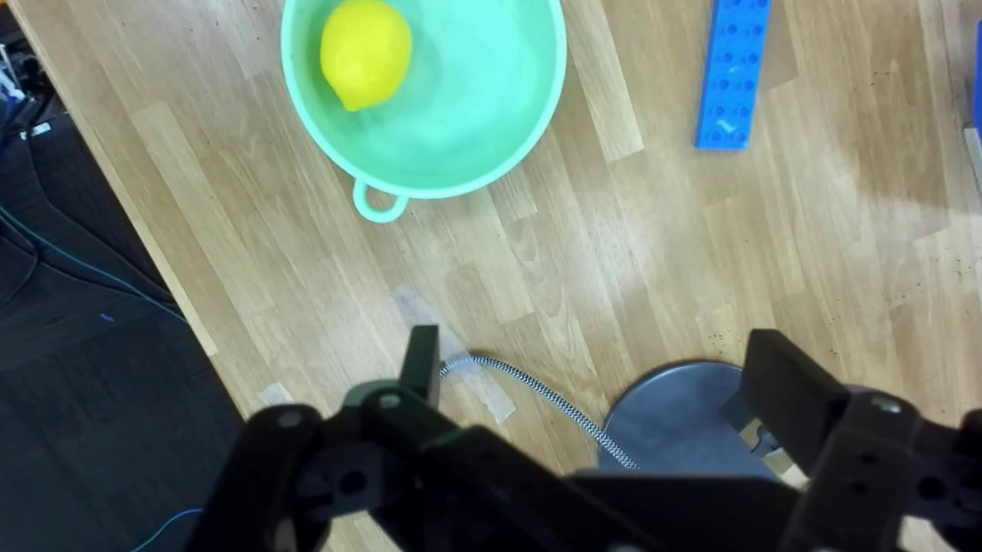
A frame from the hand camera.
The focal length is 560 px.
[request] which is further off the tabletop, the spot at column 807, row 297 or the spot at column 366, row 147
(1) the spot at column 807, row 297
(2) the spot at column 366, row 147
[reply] 2
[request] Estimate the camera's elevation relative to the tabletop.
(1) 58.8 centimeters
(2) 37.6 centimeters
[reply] 2
